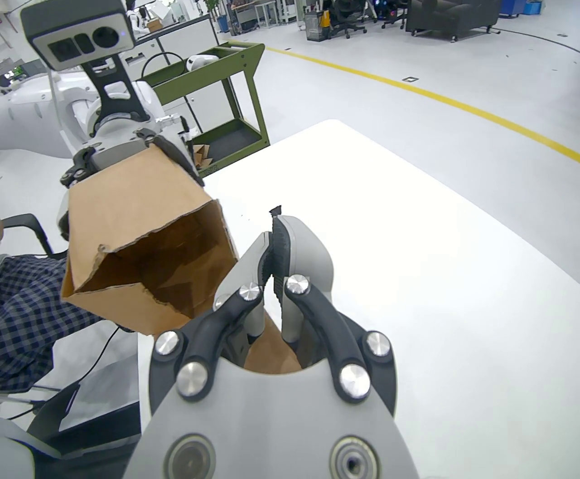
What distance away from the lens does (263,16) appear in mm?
4068

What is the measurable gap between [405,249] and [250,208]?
305 mm

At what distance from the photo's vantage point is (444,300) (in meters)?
0.272

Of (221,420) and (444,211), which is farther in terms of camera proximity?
(444,211)

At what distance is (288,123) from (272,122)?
0.174m

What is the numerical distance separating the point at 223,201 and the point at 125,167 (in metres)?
0.366

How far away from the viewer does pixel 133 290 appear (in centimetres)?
11.6

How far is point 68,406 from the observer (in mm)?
529

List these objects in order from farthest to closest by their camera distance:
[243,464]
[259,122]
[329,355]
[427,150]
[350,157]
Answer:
[427,150], [259,122], [350,157], [329,355], [243,464]

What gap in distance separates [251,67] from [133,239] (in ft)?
2.796

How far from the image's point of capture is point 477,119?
1356 millimetres

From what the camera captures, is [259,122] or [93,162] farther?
[259,122]

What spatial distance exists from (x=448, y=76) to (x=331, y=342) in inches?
105.76

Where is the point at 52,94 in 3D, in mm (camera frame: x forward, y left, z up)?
(241, 280, 171)

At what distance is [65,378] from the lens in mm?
898

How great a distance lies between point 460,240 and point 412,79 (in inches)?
91.18

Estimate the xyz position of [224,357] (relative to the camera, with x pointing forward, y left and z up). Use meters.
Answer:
(0.070, 0.018, -0.041)

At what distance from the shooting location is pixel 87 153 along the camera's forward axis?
171mm

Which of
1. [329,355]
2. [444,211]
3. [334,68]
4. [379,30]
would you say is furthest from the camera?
[379,30]

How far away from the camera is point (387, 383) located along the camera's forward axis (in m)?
0.060

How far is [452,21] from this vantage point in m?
2.033

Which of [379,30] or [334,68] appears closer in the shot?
[334,68]

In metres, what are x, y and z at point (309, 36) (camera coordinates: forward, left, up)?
(3.284, -0.481, 3.151)
